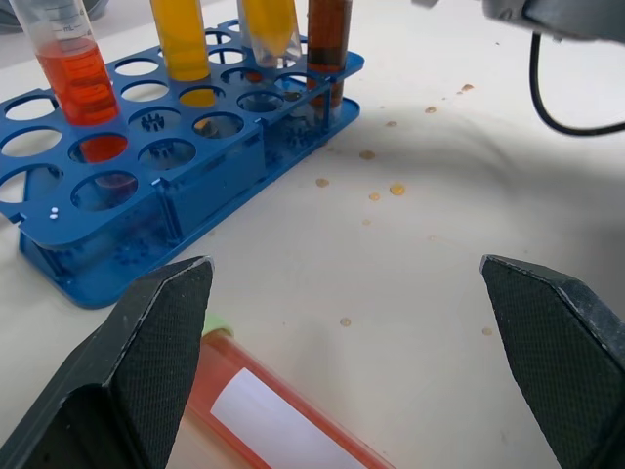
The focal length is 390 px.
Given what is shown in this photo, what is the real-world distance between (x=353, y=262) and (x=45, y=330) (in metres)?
0.14

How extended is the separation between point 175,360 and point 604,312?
0.263 ft

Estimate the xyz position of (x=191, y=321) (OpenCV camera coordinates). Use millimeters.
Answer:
(-27, 19, 86)

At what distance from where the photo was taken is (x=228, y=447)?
5.43 inches

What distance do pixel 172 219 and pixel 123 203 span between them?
3.0cm

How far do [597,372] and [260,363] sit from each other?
0.385 ft

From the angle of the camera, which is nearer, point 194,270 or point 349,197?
point 194,270

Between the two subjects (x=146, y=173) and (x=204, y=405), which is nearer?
(x=204, y=405)

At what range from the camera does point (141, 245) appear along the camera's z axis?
0.20 meters

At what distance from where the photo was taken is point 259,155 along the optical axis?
8.83 inches

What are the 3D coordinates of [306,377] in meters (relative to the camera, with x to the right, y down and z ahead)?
(-0.002, 0.057, 0.155)

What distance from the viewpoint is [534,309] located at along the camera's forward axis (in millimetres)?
79

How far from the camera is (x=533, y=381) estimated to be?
0.08 metres

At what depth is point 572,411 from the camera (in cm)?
6.7

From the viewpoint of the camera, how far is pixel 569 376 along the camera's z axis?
68mm

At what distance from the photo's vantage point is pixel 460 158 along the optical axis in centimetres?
26.8

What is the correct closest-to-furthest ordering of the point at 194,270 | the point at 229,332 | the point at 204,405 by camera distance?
the point at 194,270 → the point at 204,405 → the point at 229,332

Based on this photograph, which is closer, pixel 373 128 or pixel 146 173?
pixel 146 173

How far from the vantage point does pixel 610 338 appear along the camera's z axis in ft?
0.20

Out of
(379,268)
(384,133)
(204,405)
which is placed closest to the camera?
(204,405)

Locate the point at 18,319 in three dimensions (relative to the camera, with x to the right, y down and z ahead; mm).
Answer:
(-131, 37, 170)

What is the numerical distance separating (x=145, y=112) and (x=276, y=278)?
0.12m

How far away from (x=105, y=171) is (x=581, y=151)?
309mm
